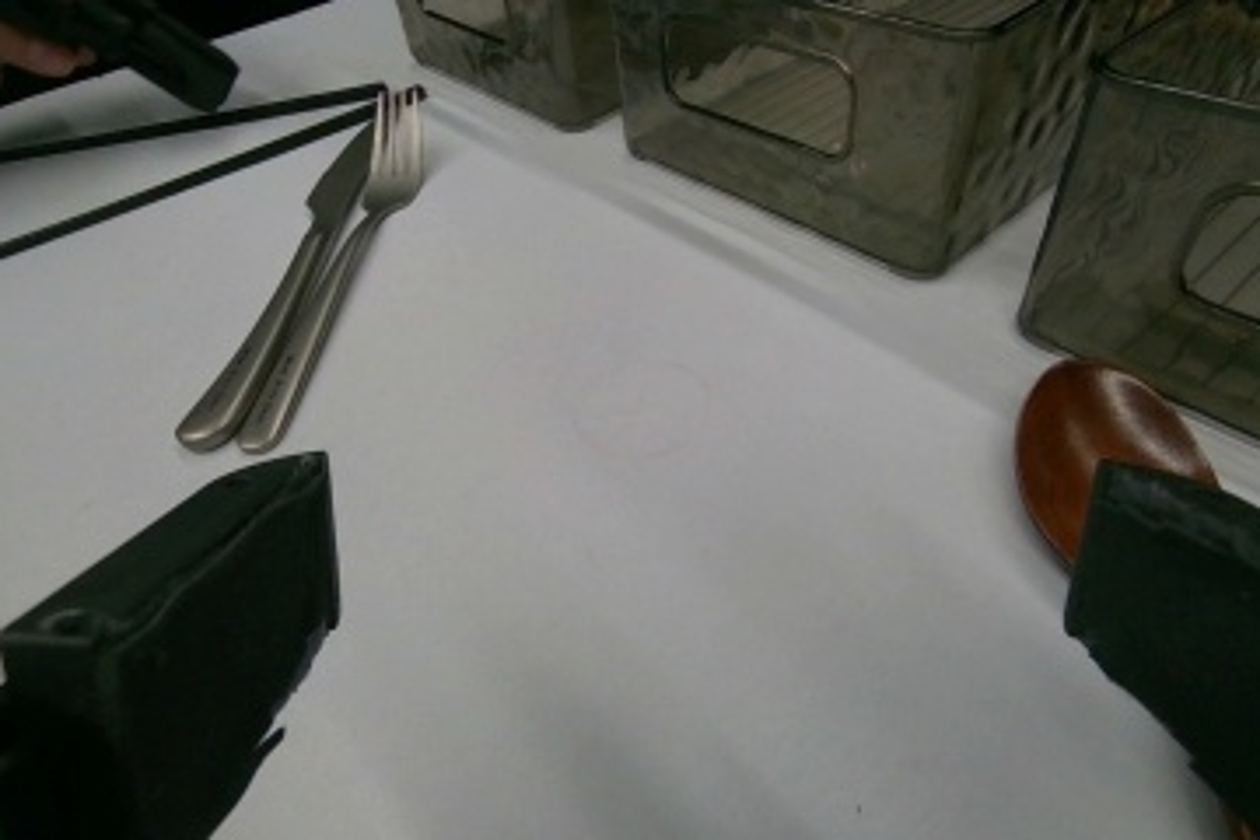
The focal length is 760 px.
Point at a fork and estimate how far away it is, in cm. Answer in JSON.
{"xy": [393, 183], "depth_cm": 32.5}
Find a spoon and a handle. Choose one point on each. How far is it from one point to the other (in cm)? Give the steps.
Spoon: at (1093, 414), depth: about 17.5 cm
Handle: at (208, 428), depth: about 22.9 cm
Gap in the image plane: about 23.4 cm
Depth gap = 22.9 - 17.5 = 5.4 cm
Total distance = sqrt(gap in the image plane^2 + depth gap^2) = sqrt(23.4^2 + 5.4^2) = 24.0 cm
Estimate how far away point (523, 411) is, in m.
0.225
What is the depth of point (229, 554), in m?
0.066
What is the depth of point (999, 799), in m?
0.138
